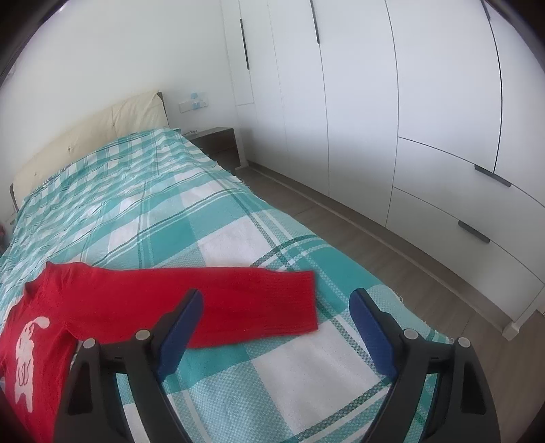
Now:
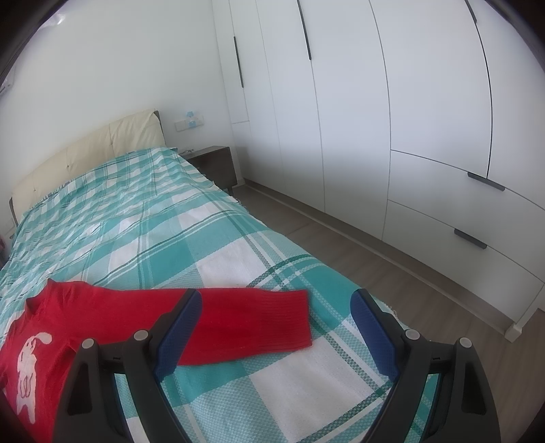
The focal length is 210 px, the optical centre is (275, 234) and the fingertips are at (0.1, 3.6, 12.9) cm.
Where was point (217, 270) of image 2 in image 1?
[220, 249]
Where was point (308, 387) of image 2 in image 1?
[313, 374]
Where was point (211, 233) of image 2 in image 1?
[214, 211]
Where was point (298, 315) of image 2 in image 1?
[304, 297]
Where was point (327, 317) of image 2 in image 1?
[334, 300]
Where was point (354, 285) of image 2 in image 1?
[361, 268]
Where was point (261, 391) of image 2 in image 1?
[264, 377]
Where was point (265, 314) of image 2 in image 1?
[269, 295]
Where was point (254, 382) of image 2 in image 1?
[257, 367]
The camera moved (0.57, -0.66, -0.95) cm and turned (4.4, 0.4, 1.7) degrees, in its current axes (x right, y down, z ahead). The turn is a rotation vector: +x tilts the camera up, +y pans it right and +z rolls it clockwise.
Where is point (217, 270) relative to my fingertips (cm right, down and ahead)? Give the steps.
Match in image 1: (220, 249)
Lens distortion: small
Corrected for the turn = (220, 249) rotated by (-4.4, -0.4, -1.7) degrees = (219, 267)
Parallax in y = 267 − 270 = -3 px, too small to triangulate
Depth ≈ 26.8 cm
Right of the camera ≈ -7.6 cm
Down from the camera ≈ 4.8 cm
From the fingertips = (right, down, depth) − fingertips = (-7.6, 4.8, 26.8) − (0.1, 3.6, 12.9) = (-7.7, 1.2, 13.9) cm
Is that point where the fingertips would close? no
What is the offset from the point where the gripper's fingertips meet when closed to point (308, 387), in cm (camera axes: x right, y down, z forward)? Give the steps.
Match in image 1: (313, 374)
Lens distortion: too large to triangulate
Depth ≈ 14.2 cm
Right of the camera ≈ 2.8 cm
Down from the camera ≈ 13.0 cm
From the fingertips = (right, down, depth) − fingertips = (2.8, 13.0, 14.2) − (0.1, 3.6, 12.9) = (2.7, 9.4, 1.3) cm
Is that point where the fingertips would close? no
